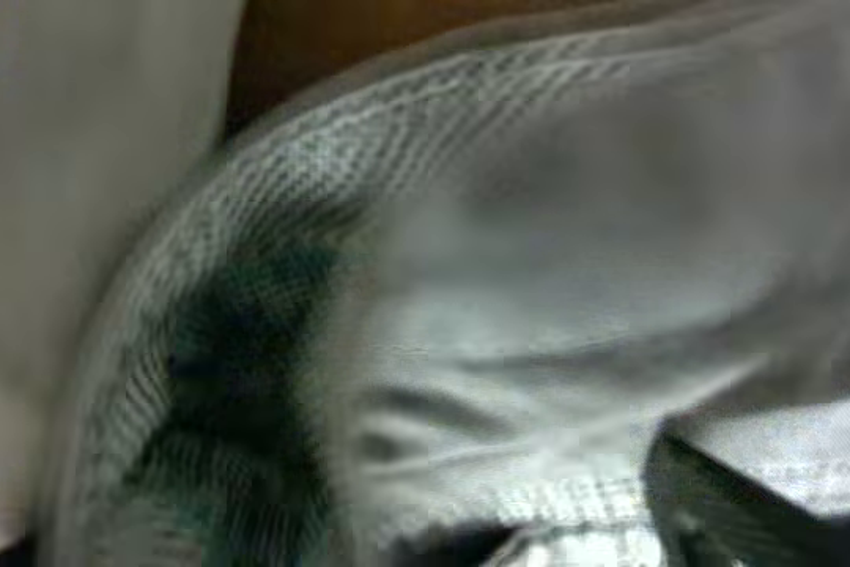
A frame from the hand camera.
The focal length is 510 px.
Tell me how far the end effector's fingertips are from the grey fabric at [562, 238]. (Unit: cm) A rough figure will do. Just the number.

5

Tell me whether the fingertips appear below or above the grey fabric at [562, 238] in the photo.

below

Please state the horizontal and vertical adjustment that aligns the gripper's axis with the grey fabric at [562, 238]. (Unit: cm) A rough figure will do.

right by 2, up by 4

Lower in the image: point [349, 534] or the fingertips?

point [349, 534]

